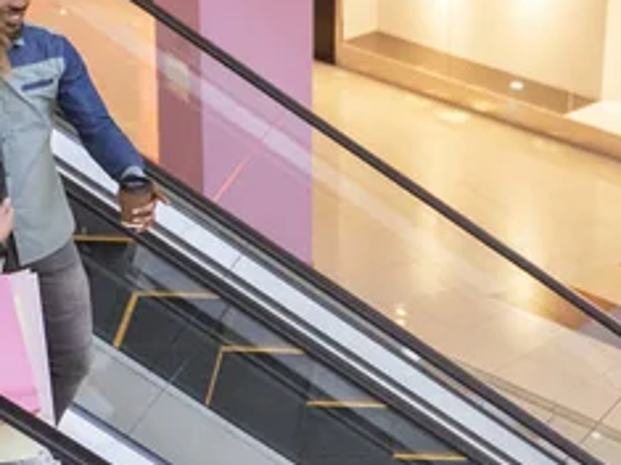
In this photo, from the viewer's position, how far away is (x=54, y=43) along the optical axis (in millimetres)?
5592

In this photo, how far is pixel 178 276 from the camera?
22.6ft

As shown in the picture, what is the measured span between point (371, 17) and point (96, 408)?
11.1 m

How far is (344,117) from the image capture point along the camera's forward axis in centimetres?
1568

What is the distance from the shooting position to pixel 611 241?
1355 cm

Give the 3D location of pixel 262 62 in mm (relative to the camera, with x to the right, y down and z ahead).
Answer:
(-257, -923, 10854)

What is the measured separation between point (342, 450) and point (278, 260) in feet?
2.44

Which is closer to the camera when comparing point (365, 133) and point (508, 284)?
point (508, 284)

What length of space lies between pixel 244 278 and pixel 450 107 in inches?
355

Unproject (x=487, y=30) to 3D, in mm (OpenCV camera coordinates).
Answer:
(1432, -1636, 16208)

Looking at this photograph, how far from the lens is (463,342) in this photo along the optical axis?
11851 mm

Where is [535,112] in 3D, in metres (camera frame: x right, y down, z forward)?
(1.75, -0.94, 15.63)

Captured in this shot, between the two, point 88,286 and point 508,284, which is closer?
point 88,286

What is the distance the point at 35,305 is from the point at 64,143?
247 centimetres

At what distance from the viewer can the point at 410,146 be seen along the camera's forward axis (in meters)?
15.1

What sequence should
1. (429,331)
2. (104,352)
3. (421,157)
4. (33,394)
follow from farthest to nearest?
(421,157) → (429,331) → (104,352) → (33,394)

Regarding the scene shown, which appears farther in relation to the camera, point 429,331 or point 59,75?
point 429,331

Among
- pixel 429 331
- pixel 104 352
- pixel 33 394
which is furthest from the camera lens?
pixel 429 331

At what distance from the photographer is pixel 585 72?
1558cm

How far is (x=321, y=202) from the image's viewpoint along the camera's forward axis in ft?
33.0

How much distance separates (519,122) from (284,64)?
511 cm

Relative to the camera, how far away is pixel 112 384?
6256mm

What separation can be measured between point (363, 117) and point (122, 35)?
6276 millimetres
